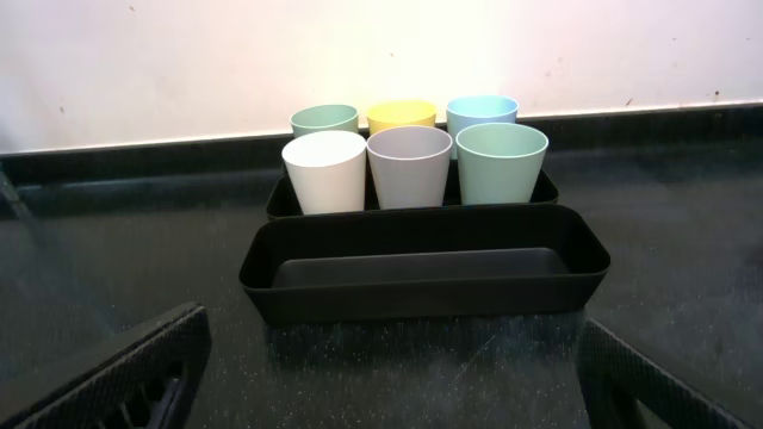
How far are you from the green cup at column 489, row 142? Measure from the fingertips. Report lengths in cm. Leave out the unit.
30
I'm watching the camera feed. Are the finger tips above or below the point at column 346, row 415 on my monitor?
above
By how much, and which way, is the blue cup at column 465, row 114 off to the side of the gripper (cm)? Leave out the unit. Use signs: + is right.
7
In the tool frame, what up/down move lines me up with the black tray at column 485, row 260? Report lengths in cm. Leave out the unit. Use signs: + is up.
-11
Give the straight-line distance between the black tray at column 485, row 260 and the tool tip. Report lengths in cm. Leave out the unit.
25
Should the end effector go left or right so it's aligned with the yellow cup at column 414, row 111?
right
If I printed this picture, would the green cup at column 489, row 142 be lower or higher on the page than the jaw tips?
higher
